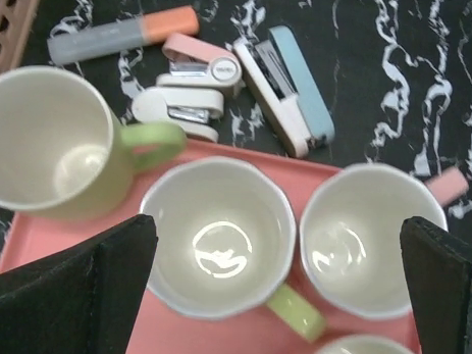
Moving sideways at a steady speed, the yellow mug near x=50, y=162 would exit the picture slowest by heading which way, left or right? right
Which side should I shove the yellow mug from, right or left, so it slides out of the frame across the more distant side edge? left
